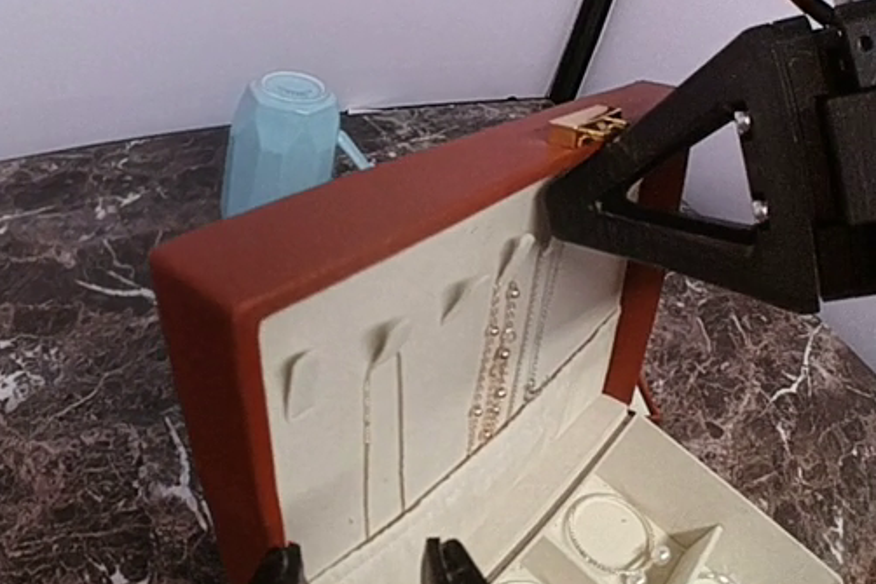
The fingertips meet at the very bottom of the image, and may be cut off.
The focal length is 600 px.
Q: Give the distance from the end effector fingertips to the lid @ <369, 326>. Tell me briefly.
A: Distance from the fingertips to the lid @ <369, 326>: 47 millimetres.
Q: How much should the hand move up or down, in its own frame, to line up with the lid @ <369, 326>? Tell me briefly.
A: Go 24 millimetres up.
